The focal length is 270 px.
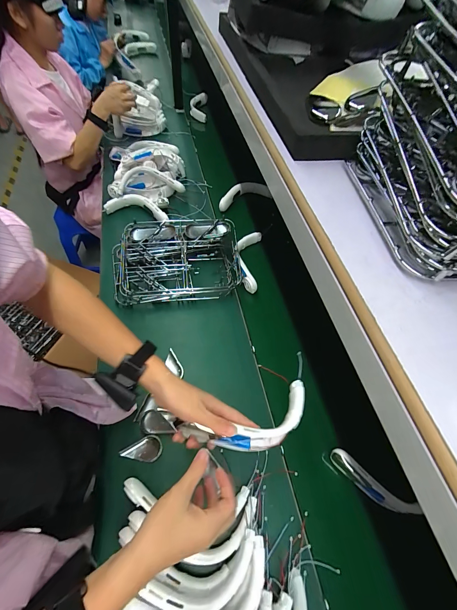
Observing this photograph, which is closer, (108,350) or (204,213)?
(108,350)

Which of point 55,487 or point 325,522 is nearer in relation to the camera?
point 55,487

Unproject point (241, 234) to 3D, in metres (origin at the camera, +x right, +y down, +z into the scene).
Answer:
(0.045, -0.238, 0.914)

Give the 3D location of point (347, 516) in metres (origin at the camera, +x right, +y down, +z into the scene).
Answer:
(0.254, 0.452, 0.579)

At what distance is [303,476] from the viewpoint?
633mm

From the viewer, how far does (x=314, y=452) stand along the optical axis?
2.120 feet

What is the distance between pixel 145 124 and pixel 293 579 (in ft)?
4.98

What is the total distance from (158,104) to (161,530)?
1.54 metres

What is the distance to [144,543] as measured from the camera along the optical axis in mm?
295

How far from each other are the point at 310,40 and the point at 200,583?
1017 mm

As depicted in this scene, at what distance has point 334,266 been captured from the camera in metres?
0.29

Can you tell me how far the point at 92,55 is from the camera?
1.34 metres

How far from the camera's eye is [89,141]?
0.94 m

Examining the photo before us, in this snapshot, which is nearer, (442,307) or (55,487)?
(442,307)

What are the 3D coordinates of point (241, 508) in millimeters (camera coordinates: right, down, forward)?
(24, 376, 501)

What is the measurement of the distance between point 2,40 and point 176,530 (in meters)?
1.32

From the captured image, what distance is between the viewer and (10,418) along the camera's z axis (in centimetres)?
27.3

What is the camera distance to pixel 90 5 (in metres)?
1.45

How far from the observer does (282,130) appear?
1.361 feet

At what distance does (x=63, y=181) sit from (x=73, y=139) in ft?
0.96

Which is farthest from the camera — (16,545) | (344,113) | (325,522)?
(325,522)

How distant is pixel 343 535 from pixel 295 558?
0.14 meters

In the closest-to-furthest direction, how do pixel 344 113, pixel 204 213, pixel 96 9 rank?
1. pixel 344 113
2. pixel 204 213
3. pixel 96 9
